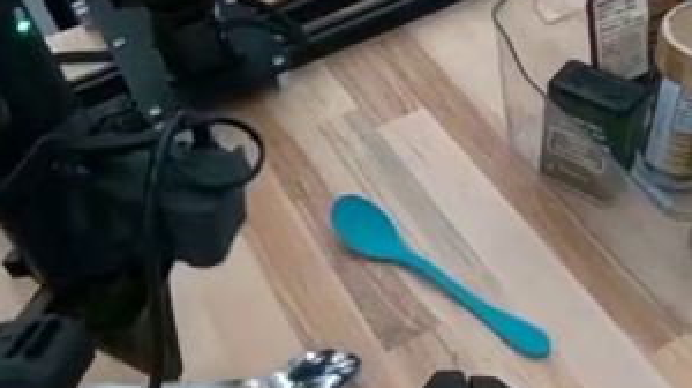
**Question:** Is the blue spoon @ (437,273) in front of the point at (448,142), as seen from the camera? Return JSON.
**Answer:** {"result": true}

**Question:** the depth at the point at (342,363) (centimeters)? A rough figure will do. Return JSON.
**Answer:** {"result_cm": 45}

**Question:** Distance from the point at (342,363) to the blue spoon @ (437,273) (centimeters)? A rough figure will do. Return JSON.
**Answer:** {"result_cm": 9}

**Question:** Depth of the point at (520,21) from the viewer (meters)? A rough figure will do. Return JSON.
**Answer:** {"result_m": 0.55}

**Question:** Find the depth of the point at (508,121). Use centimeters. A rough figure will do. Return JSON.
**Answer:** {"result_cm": 54}

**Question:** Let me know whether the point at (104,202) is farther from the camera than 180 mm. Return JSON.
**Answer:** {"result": true}

